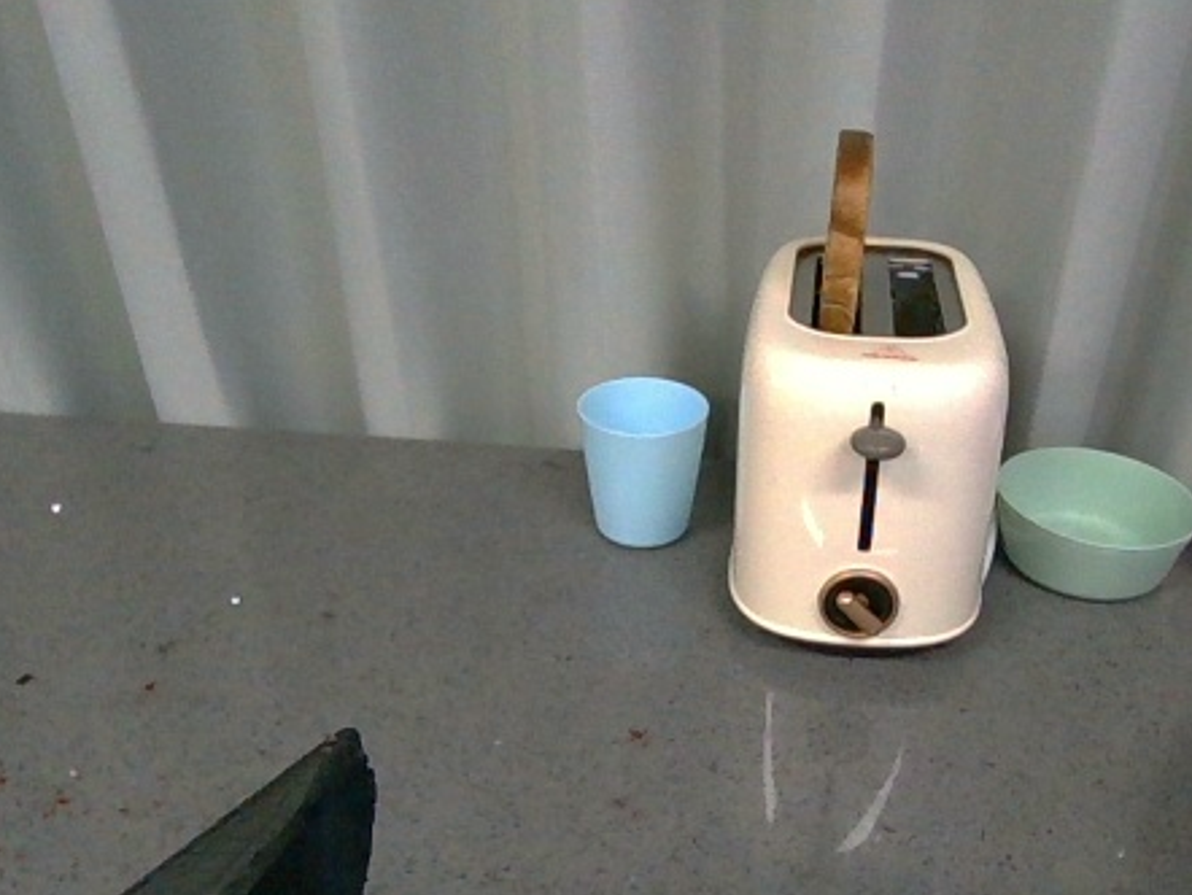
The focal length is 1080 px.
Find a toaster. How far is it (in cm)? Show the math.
Pixel: (869, 435)
Endpoints: (737, 434), (1001, 451)
Size in pixels = √((1001 − 737)² + (451 − 434)²) = 265 px
Actual size ≈ 12.7 cm
Depth = focal length × actual size ÷ size in pixels = 1080 × 12.7 ÷ 265 = 51.8 cm
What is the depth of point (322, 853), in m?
0.09
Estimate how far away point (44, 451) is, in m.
0.75
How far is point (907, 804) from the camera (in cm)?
48.4
